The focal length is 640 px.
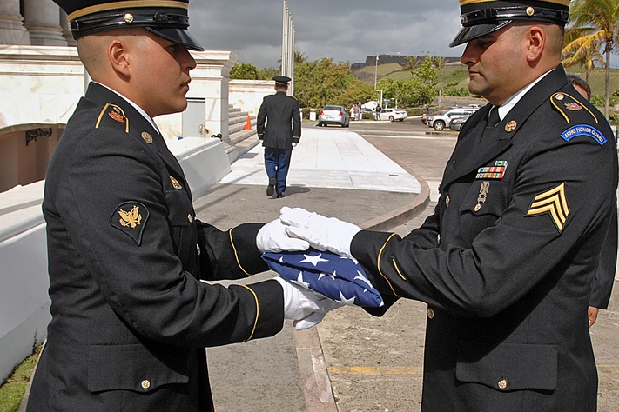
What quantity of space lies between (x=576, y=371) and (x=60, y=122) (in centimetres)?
1340

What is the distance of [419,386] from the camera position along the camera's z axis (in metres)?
4.24

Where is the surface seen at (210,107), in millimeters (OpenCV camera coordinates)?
(-2231, -2228, 14379)

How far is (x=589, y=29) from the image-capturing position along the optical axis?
35290mm

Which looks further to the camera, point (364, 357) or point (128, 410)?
point (364, 357)

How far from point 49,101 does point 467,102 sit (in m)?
70.1

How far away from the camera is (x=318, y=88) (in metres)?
67.2

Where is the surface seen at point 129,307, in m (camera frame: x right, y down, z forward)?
(-0.45, 0.25, 1.63)

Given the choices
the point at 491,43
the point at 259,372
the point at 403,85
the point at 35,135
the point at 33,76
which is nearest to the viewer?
the point at 491,43

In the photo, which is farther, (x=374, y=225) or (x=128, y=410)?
(x=374, y=225)

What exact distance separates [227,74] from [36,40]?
6125 mm

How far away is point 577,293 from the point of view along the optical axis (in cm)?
187

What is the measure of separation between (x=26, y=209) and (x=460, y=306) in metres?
3.56

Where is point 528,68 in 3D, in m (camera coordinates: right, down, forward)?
(0.70, -0.44, 2.02)

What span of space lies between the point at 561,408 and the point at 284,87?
10.0 meters

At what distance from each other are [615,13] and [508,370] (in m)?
35.2

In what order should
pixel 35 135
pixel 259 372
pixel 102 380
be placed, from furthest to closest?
pixel 35 135 > pixel 259 372 > pixel 102 380

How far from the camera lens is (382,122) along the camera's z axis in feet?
170

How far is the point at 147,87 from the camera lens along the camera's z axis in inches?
76.4

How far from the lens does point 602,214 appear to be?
176 cm

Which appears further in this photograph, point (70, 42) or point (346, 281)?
point (70, 42)

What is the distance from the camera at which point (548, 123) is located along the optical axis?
187 centimetres

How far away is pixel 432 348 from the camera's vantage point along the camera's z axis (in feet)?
6.99
